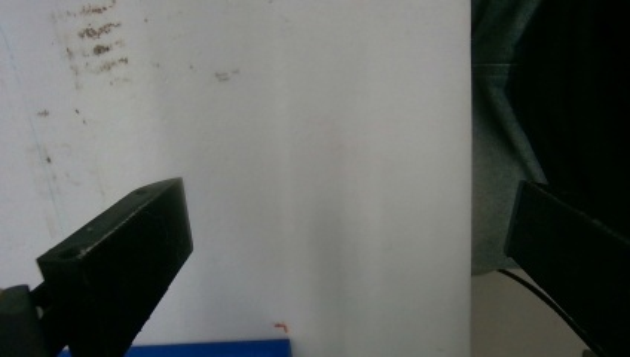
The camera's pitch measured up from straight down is 11°.
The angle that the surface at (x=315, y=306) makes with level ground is 0°.
